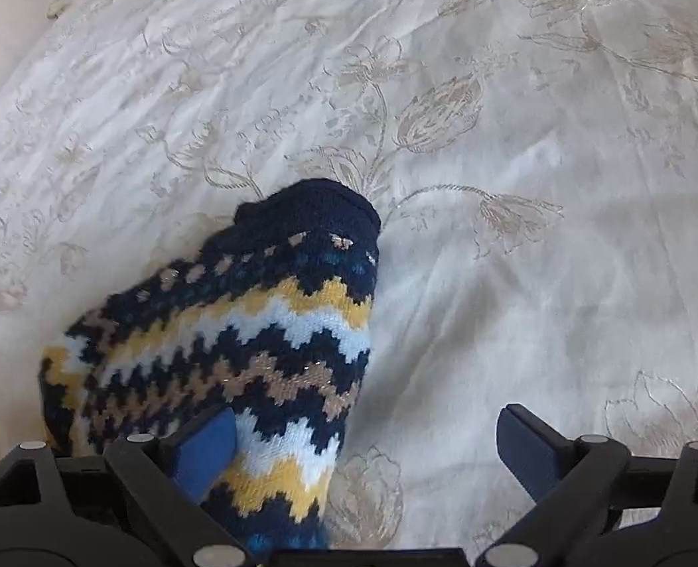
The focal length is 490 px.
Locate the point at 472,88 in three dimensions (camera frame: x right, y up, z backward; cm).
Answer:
(7.1, 11.5, -26.6)

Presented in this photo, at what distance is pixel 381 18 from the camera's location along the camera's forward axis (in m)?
0.34

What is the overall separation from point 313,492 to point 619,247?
158 mm

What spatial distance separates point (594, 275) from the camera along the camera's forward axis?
18.9 cm

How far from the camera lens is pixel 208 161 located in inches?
13.19

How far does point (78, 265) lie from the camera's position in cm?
34.5

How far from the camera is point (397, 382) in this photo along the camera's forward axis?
0.20 meters

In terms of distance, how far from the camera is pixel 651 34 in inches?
8.57

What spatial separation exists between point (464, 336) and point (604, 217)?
0.08 m

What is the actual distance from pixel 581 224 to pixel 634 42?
0.13m

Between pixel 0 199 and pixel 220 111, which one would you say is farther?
pixel 0 199

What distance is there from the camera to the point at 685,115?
19.0cm

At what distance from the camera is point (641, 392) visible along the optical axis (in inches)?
6.24

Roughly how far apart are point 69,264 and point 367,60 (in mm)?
276

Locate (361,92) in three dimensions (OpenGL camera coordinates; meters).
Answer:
(0.008, 0.124, -0.303)

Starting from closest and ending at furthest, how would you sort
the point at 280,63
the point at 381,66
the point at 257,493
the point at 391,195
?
1. the point at 257,493
2. the point at 391,195
3. the point at 381,66
4. the point at 280,63

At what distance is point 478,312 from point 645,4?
0.23m

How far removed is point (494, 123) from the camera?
0.817 feet

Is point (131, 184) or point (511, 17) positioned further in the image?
point (131, 184)

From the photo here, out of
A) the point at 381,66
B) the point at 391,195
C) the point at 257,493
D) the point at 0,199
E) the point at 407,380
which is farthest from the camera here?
the point at 0,199

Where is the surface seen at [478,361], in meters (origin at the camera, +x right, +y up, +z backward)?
(0.052, -0.032, -0.193)

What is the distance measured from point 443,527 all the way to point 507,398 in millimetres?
56

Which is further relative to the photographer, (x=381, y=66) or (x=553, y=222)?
(x=381, y=66)
